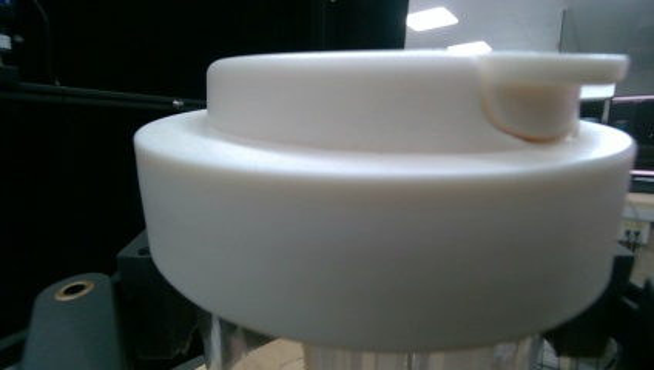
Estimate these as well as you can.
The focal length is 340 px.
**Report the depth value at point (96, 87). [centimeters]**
86.9 cm

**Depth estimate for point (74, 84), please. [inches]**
32.7 in

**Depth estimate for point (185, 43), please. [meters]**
1.052 m

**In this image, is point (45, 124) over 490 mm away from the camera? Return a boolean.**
True

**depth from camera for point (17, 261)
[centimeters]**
77.7 cm

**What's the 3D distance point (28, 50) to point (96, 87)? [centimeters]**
14.4 cm

